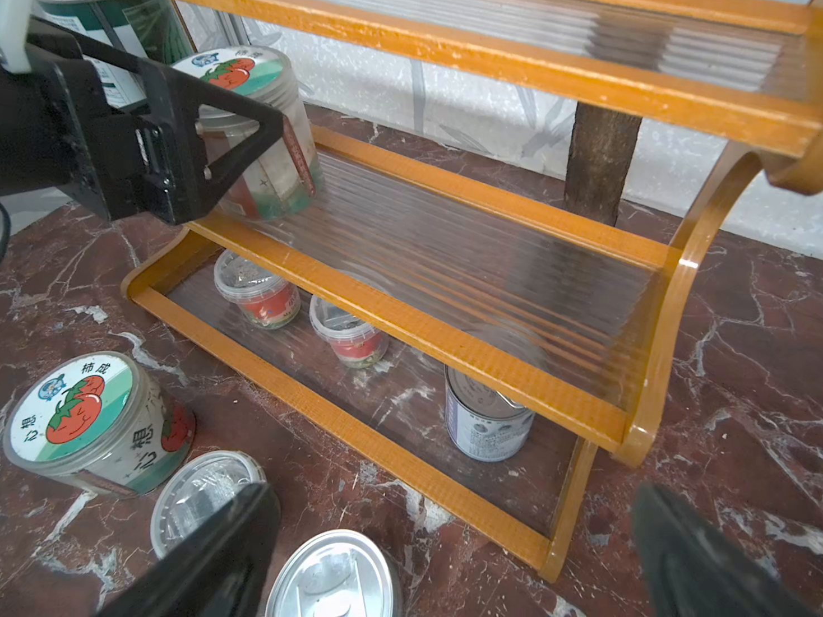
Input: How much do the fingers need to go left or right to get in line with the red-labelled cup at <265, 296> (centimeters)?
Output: 17.5 centimeters left.
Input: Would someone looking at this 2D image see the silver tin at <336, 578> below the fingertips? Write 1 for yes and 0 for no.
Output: 1.
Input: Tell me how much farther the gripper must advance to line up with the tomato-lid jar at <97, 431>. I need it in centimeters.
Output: About 12.8 centimeters.
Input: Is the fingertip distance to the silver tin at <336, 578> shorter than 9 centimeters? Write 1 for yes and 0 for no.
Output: 0
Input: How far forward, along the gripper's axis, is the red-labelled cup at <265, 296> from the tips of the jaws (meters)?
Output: About 0.242 meters.
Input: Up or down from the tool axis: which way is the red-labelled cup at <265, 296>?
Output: Down.
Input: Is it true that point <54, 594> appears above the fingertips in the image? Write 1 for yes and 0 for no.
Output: 0.
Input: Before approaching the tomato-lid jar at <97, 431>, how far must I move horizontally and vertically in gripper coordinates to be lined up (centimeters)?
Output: 24.9 centimeters left, 11.5 centimeters down.
